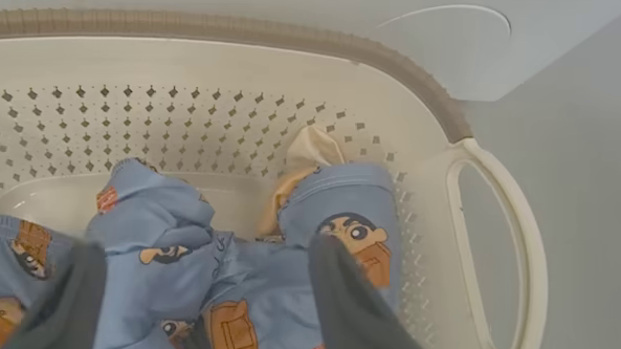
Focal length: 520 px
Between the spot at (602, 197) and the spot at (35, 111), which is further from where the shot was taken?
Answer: The spot at (602, 197)
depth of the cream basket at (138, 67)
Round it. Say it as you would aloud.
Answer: Twenty-five centimetres
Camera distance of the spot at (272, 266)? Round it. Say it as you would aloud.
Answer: Twenty-eight centimetres
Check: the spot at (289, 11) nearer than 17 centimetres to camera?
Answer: No
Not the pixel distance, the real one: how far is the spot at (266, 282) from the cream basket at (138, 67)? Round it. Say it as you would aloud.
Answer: Thirteen centimetres
